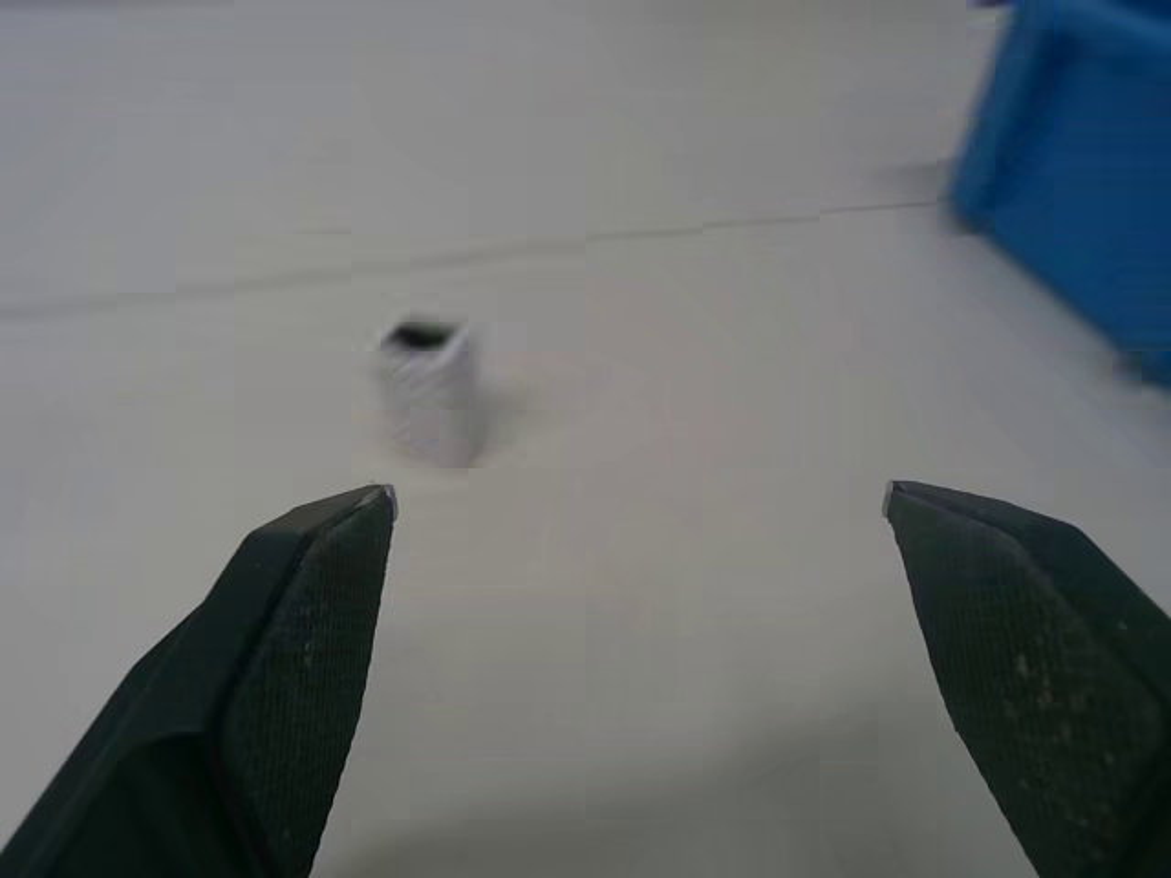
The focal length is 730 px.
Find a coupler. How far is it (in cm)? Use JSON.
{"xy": [430, 388], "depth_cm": 16.5}
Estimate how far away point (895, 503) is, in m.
0.101
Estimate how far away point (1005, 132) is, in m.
0.260
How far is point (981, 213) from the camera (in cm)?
28.1
